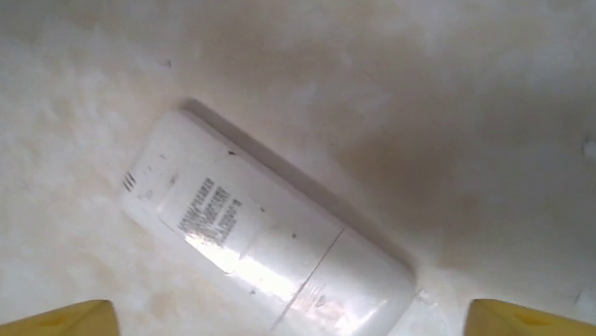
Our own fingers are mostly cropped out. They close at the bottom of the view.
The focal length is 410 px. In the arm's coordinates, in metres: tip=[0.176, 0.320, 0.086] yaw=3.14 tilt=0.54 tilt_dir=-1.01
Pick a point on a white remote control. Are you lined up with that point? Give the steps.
White remote control: pixel (269, 245)
Going straight down, the gripper lands at: (340, 262)
Gap right in the image ≈ -0.028 m
Gap up in the image ≈ 0.005 m
Image right, in the arm's axes = (cos(yaw), sin(yaw)) = (cos(3.14), sin(3.14)) = (-1.000, 0.002)
Image up, in the arm's axes = (-sin(yaw), cos(yaw)) = (-0.002, -1.000)
Move = gap right × image right + gap up × image up = -0.028 × (-1.000, 0.002) + 0.005 × (-0.002, -1.000) = (0.028, -0.005) m
Goal = tip + move = (0.176, 0.320) + (0.028, -0.005) = (0.204, 0.315) m
Length of the move = √(0.028² + (-0.005)²) = 0.028 m
Lined up (within 0.02 m)? 0.028 ≥ 0.02, so no
